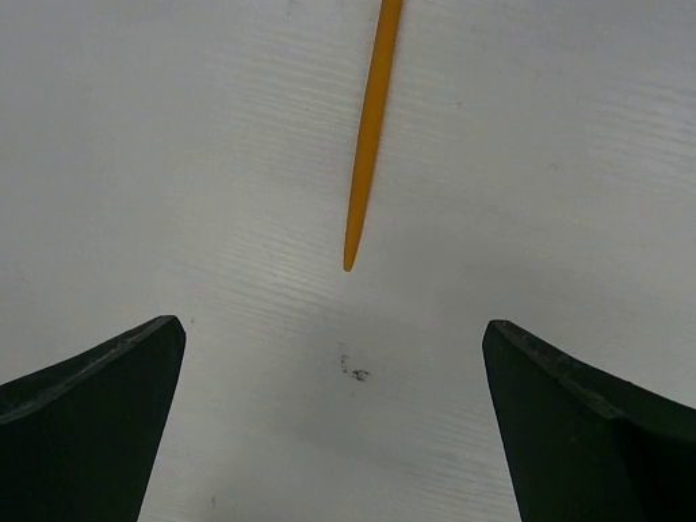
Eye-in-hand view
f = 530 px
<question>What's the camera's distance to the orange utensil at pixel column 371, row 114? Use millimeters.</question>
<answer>It's 213 millimeters away.</answer>
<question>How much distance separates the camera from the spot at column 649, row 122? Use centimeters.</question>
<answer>Its depth is about 20.3 centimeters.</answer>
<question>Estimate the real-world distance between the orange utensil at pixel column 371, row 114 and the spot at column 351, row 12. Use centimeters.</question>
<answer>Around 3.9 centimeters.</answer>
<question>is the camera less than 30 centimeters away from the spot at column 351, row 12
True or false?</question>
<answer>True.</answer>
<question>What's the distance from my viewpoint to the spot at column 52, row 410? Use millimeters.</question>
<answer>Roughly 87 millimeters from the viewpoint.</answer>
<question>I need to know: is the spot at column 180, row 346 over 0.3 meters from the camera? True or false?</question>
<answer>False.</answer>
